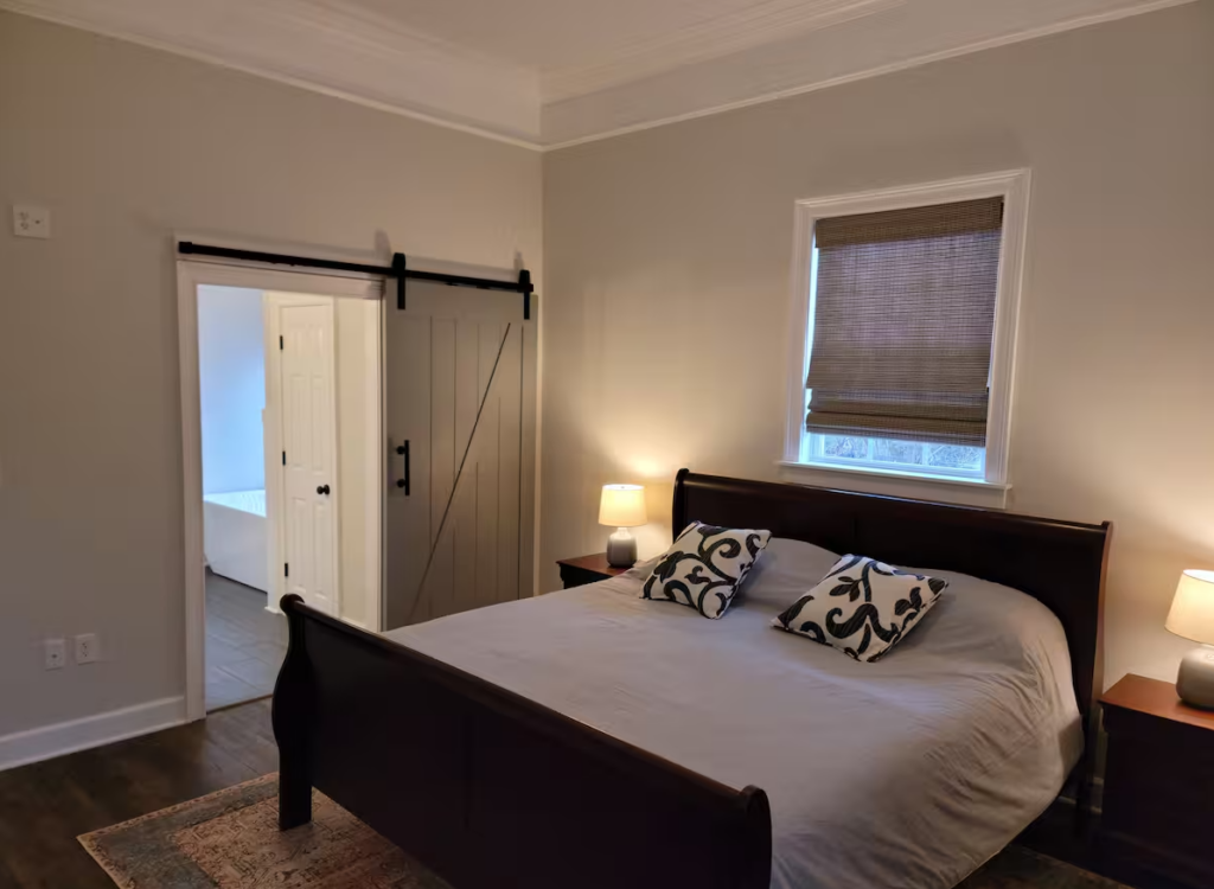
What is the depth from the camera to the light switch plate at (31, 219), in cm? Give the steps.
Opposite edges: (12, 221), (50, 221)
Physical span across the line of sight ≈ 14.0 cm
Span in the image = 50 - 12 = 38 px
Focal length ≈ 850 px
Depth = focal length * physical span / span in the image = 850 * 14.0 / 38 = 313.2 cm
